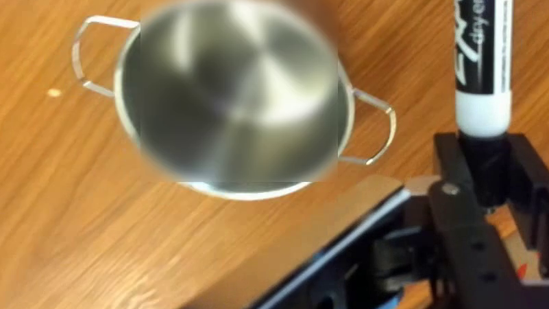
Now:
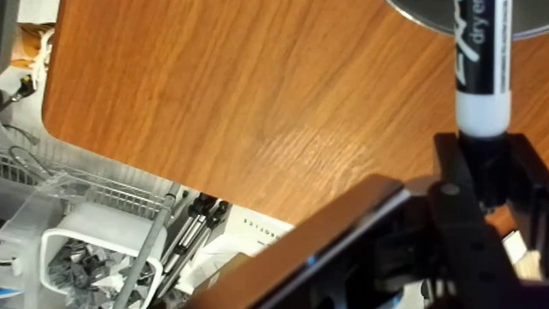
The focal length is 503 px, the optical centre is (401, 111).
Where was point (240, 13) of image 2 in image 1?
[37, 138]
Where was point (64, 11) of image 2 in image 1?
out of view
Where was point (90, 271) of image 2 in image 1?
out of view
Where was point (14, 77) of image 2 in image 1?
out of view
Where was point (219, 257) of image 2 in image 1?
out of view
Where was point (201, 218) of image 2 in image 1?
out of view
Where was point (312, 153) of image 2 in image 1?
[91, 278]
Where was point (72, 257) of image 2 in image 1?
out of view
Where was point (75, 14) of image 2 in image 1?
out of view
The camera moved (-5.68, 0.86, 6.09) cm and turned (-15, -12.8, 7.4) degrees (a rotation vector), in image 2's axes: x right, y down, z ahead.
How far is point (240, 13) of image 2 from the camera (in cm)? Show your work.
In image 1: (37, 138)
Lens distortion: small
Without the rotation = (37, 138) rotated by (15, 12.8, -7.4) degrees = (182, 45)
Shift in x = 182 - 240 = -58 px
Pixels from centre = 182 - 401 = -219 px
Depth = (focal length * move right - pixels from centre * move ahead) / shift = (503 * (-5.68) - (-219) * 6.09) / (-58) = (-2857.04 - (-1333.71)) / (-58) = -1523.33 / (-58) = 26.3 cm
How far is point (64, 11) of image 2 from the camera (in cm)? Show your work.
In image 1: out of view, so can't triangulate
Estimated depth ~ 26.9 cm
